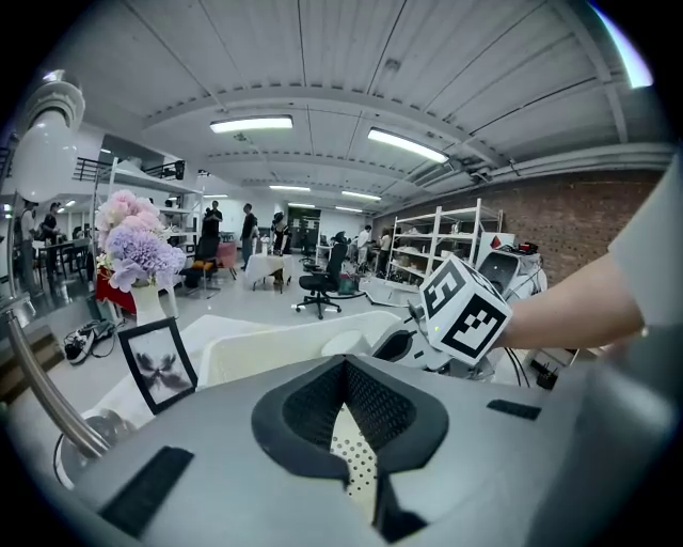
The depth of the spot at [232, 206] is 428.4 cm.
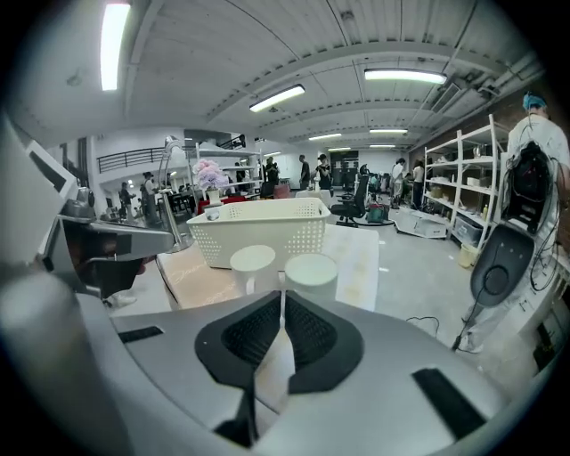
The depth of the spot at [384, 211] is 250.3 cm.
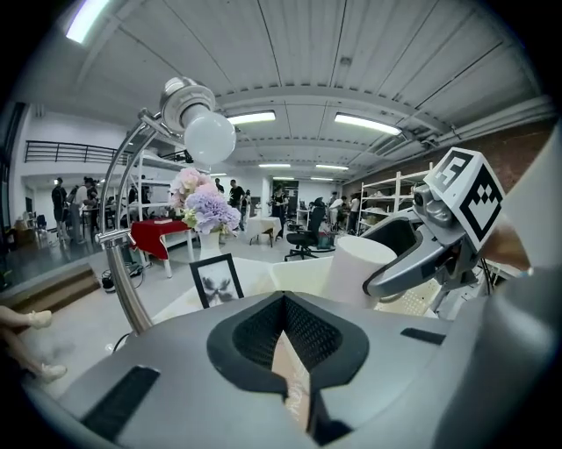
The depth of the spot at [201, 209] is 25.9 cm.
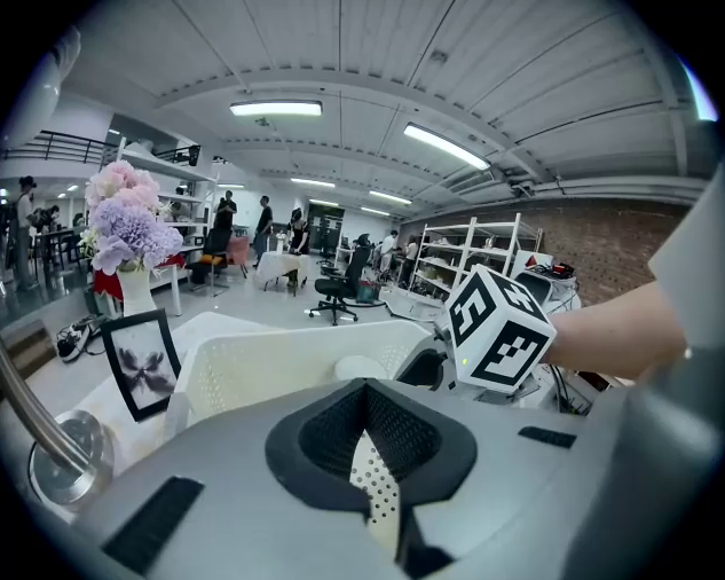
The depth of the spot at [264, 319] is 189.2 cm.
